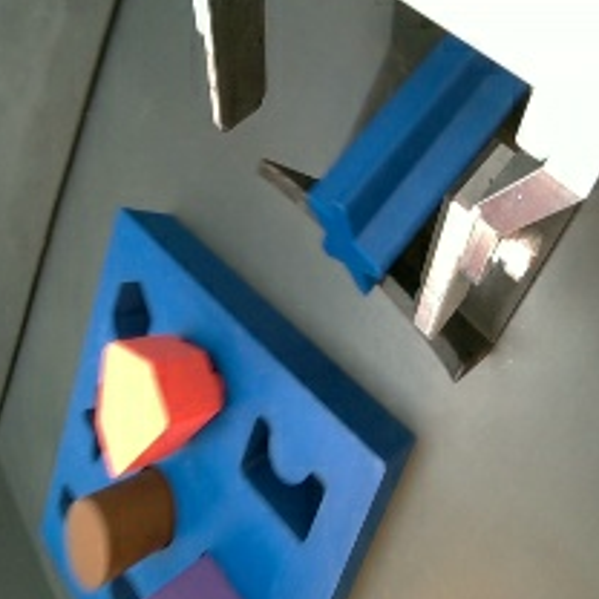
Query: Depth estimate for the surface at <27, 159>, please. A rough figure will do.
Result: 42 centimetres.
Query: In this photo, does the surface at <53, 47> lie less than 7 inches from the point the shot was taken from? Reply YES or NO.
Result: NO.
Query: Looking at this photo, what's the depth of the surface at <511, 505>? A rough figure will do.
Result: 24 centimetres.
